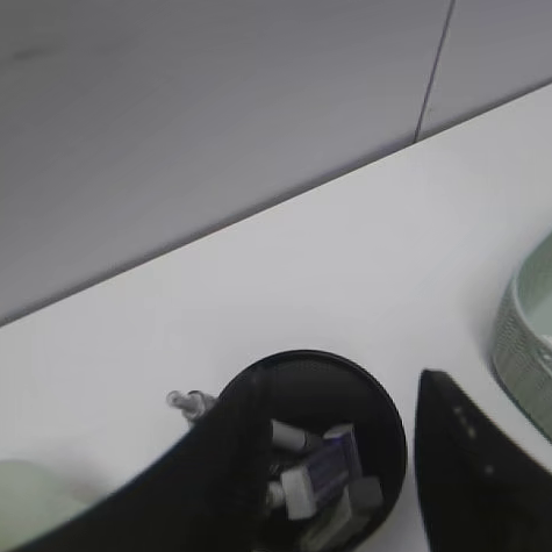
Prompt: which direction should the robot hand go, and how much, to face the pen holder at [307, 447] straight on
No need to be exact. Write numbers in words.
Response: one centimetre left, then nine centimetres down

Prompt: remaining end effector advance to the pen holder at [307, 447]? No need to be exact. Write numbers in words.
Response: nine centimetres

